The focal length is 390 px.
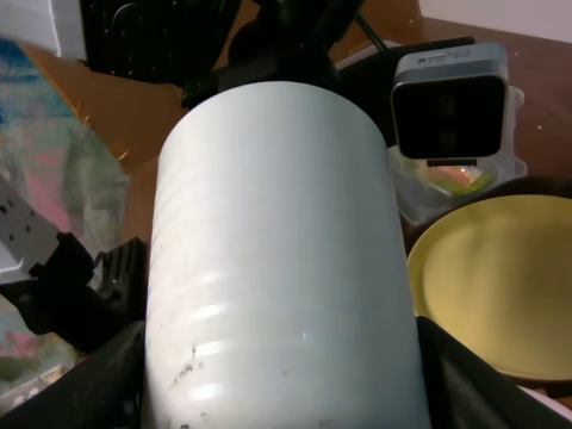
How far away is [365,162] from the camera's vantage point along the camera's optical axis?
9.8 centimetres

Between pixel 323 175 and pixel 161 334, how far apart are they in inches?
1.92

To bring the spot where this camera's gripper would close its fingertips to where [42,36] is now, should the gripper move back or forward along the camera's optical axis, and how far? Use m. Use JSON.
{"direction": "forward", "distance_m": 0.108}

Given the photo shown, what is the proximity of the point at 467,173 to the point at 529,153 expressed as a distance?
7.4cm

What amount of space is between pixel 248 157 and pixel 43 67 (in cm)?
90.6

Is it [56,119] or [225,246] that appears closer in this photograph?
[225,246]

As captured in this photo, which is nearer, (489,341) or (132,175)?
(489,341)

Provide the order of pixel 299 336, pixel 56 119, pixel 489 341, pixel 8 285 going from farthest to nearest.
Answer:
pixel 56 119 > pixel 8 285 > pixel 489 341 > pixel 299 336

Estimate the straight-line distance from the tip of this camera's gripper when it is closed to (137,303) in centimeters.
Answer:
48.5

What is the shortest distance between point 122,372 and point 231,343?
25 millimetres

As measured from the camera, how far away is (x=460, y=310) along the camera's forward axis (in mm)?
338

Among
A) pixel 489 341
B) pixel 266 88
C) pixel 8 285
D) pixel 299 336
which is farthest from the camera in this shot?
pixel 8 285

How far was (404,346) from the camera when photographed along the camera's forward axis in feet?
0.261

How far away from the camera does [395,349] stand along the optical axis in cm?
7.7

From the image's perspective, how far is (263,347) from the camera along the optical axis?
0.069 meters

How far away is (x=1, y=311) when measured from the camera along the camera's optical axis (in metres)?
1.060

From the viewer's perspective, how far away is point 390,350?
0.076 metres

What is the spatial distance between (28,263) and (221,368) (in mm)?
391

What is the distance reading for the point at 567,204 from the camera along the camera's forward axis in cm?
35.6

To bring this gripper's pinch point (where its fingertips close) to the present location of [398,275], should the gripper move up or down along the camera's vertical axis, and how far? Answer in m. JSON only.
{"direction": "up", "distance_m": 0.020}

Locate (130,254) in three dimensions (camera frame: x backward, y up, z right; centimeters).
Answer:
(-60.3, -6.3, -24.6)

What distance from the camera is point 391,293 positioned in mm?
84

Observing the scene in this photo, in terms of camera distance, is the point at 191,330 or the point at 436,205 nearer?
the point at 191,330

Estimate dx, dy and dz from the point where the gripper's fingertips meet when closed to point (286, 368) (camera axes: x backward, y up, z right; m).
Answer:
(0.028, 0.008, 0.004)

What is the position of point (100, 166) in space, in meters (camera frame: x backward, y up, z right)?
(-0.937, 0.119, -0.458)

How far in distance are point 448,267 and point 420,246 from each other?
34mm

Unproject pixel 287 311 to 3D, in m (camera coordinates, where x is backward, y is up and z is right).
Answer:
(-0.072, -0.018, 0.000)
